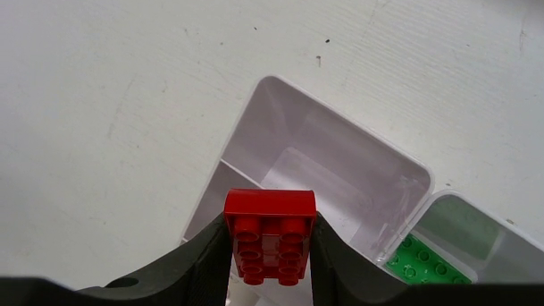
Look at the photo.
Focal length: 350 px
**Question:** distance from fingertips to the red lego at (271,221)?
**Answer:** roughly 1.0 in

